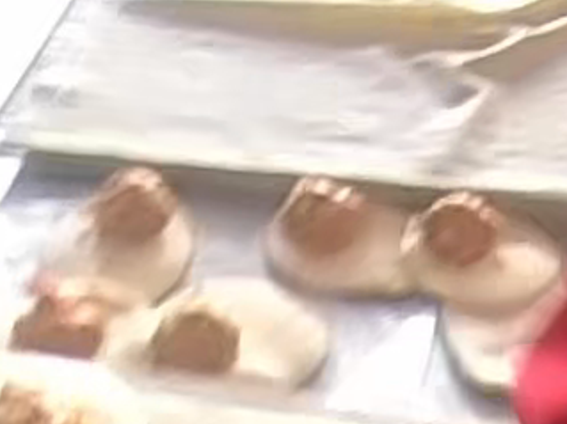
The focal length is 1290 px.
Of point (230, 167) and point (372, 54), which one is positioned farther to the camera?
point (372, 54)

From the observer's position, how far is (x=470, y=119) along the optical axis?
2.738ft

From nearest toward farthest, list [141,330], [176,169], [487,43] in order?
[141,330], [176,169], [487,43]

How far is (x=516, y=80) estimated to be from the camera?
2.854 feet

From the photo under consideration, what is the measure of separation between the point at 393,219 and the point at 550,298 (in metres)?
0.11

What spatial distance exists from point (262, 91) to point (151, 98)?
0.07 metres

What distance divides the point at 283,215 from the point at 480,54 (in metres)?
0.22

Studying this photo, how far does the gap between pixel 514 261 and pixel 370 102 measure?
0.18 m

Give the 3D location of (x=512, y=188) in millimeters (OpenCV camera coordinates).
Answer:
(139, -14, 774)

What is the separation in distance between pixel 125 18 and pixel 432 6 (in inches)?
8.77

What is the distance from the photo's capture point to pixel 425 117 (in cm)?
83.9

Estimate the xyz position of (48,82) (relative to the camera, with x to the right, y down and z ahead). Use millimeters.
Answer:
(-154, -85, 869)

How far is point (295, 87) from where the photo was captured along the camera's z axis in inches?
34.06

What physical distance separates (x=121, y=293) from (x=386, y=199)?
0.17 m

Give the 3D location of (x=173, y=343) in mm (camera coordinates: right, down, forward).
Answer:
(-56, 67, 665)

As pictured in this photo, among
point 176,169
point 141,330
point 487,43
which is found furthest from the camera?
point 487,43

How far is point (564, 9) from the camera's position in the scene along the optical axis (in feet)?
3.08

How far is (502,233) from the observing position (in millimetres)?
746

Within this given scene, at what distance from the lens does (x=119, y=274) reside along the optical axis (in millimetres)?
718

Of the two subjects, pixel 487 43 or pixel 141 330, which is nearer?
pixel 141 330

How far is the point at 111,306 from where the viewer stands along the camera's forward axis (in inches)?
27.68

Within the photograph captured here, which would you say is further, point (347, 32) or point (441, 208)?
point (347, 32)

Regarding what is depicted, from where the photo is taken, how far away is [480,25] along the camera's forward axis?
0.92m
